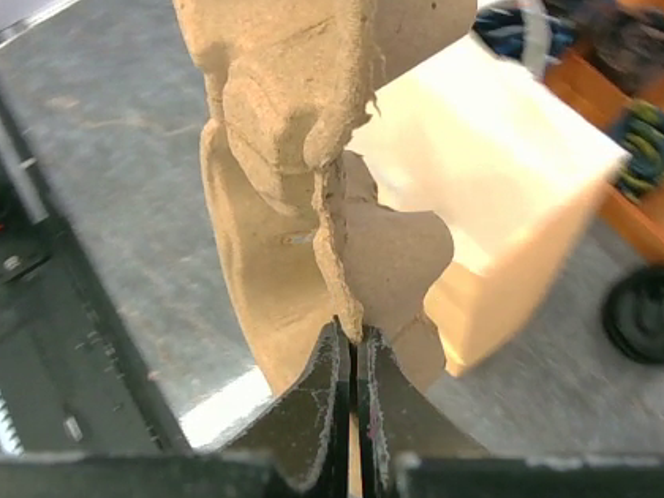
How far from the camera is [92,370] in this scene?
0.619 metres

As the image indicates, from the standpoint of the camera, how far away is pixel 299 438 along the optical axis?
8.4 cm

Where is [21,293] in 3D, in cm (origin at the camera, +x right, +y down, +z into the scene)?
(-32.6, 4.7, 66.4)

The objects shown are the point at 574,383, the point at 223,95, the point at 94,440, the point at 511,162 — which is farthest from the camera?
the point at 94,440

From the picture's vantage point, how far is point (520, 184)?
1.122 ft

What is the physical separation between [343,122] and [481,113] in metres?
0.278

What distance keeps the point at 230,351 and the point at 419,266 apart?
47.0 centimetres

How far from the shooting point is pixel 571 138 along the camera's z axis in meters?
0.355

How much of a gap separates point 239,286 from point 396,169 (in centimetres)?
16.7

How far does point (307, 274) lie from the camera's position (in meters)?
0.206

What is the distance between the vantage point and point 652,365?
1.778 ft

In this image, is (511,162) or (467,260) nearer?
(467,260)

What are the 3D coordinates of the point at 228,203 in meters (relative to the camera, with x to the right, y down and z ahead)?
(-0.033, -0.015, 0.201)

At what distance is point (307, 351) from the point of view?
8.04 inches

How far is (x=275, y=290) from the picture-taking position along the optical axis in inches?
8.43

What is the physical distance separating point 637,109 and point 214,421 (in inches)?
19.67

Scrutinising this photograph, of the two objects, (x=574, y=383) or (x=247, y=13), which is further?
(x=574, y=383)

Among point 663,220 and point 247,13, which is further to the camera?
point 663,220

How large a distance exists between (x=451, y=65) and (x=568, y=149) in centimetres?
9.4

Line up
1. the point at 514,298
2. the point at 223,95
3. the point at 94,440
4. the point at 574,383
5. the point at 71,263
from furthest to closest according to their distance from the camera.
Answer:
the point at 71,263
the point at 94,440
the point at 574,383
the point at 514,298
the point at 223,95

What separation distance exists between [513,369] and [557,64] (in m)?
0.317

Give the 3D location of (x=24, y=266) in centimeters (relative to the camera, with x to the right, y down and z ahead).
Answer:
(-32.7, 1.9, 67.3)

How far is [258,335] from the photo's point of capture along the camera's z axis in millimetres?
220
